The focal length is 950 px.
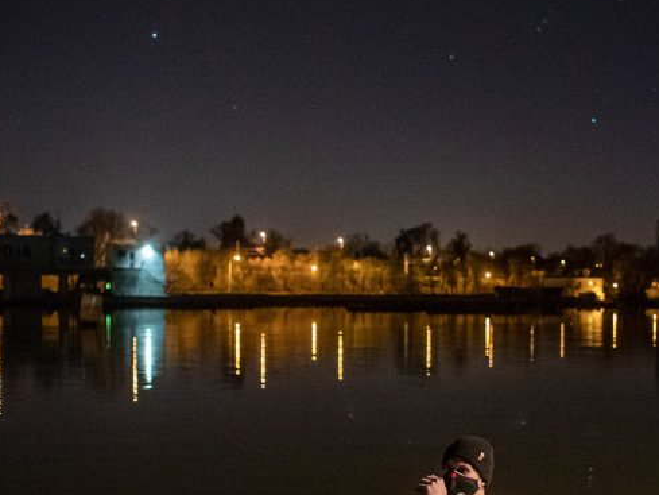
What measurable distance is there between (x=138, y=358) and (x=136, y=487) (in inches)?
578

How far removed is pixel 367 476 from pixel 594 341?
2354 cm

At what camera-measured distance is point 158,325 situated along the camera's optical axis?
40025 millimetres

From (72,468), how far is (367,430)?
4022 mm

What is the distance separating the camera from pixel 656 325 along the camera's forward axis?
45.4 meters

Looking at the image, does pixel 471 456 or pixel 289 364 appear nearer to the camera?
pixel 471 456

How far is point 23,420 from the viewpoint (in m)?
13.5

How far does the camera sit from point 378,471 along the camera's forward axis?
10086 millimetres

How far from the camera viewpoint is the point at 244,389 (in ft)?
56.3

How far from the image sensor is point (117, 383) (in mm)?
18047

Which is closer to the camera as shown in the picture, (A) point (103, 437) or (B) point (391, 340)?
(A) point (103, 437)

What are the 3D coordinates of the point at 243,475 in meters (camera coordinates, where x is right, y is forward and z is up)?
(-0.90, 9.88, -2.37)

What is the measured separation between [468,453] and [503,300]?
68.4m

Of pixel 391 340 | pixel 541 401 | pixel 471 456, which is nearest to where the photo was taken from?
pixel 471 456

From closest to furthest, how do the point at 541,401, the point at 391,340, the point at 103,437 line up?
the point at 103,437, the point at 541,401, the point at 391,340

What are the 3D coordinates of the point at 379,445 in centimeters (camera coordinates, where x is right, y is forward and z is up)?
(61, 1155, -243)

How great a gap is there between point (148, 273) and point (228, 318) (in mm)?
31825

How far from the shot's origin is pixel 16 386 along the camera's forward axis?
17.5 metres

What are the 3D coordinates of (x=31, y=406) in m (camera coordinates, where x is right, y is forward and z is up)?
(-4.58, 14.92, -2.46)

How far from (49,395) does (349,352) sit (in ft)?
35.5

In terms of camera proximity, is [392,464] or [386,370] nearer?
[392,464]

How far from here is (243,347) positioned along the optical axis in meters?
27.5

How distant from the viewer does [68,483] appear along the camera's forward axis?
9.58 m
